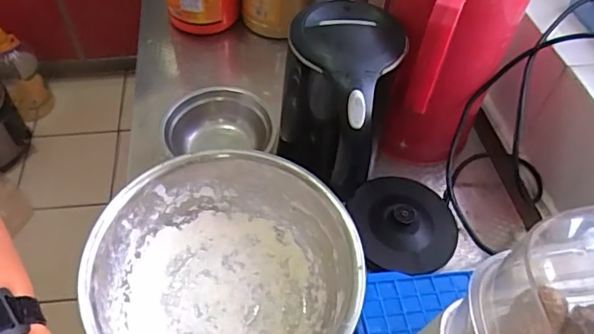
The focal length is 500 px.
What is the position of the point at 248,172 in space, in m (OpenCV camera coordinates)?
(-0.063, 0.006, 0.636)

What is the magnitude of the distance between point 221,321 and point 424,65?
0.381 metres

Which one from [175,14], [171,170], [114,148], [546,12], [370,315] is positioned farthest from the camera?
[114,148]

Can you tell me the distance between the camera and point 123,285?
0.586 metres

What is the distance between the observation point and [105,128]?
1855 millimetres

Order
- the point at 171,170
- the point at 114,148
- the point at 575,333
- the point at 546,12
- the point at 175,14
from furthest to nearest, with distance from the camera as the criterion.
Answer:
the point at 114,148 > the point at 175,14 > the point at 546,12 > the point at 171,170 > the point at 575,333

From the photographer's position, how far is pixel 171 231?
650 millimetres

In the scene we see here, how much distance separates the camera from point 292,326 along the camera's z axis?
0.601m

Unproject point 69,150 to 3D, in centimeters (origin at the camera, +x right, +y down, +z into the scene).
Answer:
(-87.0, -6.2, 183.3)

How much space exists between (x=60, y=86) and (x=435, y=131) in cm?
173.8

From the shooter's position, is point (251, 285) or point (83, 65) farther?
point (83, 65)

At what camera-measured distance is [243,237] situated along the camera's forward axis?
66.6 cm

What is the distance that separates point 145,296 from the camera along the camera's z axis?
0.604 m

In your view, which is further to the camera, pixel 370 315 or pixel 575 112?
pixel 575 112

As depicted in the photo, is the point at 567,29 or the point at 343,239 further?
the point at 567,29

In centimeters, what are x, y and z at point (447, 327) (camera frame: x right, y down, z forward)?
(11.5, 12.4, 40.8)

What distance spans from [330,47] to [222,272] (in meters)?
0.311

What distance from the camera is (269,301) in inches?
24.42

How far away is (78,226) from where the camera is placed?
1626 mm

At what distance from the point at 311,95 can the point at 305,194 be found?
236 millimetres

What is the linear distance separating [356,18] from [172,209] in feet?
1.092

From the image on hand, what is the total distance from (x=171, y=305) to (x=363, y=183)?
1.011 feet

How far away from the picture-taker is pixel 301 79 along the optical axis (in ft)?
2.637
